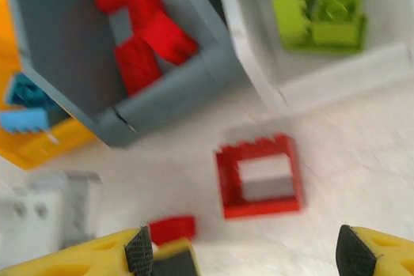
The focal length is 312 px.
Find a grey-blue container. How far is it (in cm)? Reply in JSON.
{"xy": [180, 87], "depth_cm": 24.9}
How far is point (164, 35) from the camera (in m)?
0.29
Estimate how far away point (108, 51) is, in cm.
34.0
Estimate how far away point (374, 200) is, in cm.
24.1
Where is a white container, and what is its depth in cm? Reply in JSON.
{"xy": [337, 74], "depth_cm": 21.9}
